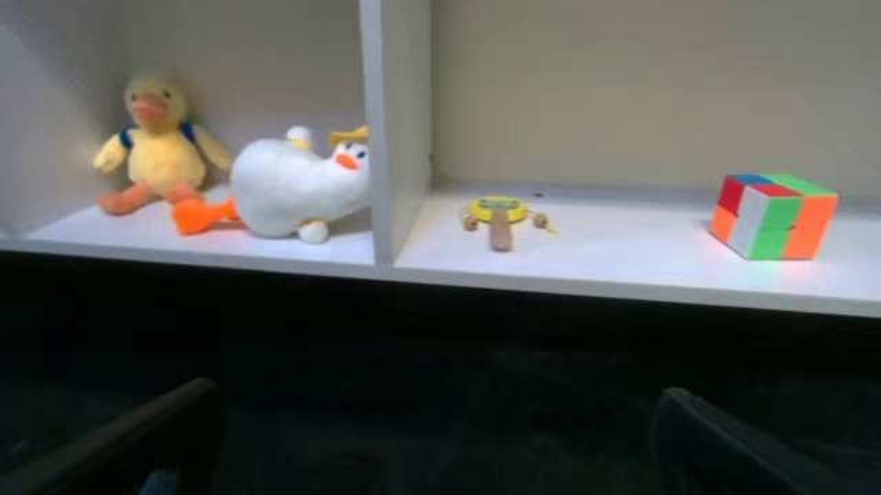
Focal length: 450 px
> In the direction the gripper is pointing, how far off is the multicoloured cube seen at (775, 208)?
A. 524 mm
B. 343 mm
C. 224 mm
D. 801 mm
C. 224 mm
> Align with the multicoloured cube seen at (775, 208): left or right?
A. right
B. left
A. right
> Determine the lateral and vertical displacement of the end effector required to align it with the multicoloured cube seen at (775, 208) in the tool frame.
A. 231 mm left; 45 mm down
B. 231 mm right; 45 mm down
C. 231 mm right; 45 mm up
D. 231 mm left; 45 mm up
B. 231 mm right; 45 mm down
